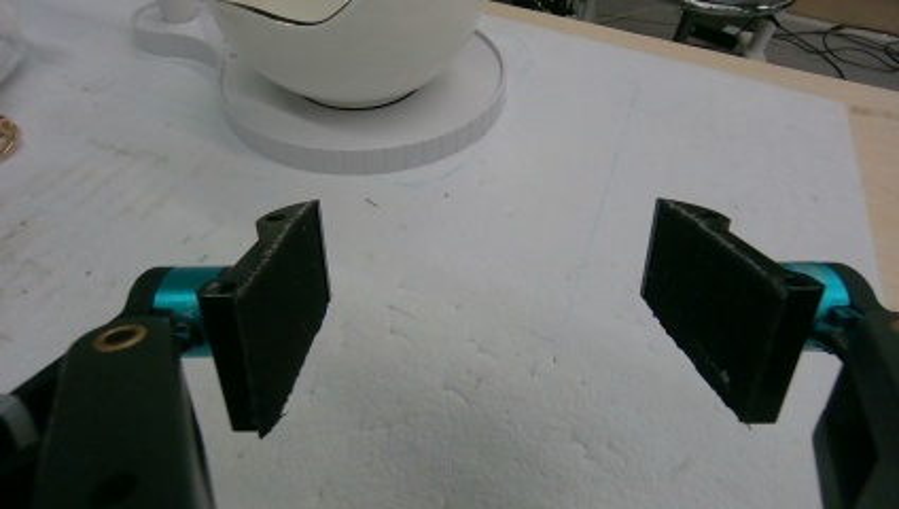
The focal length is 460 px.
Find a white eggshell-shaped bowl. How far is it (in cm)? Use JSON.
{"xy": [350, 51], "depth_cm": 19.3}
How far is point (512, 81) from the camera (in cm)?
29.0
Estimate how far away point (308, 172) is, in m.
0.229
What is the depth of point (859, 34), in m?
1.785
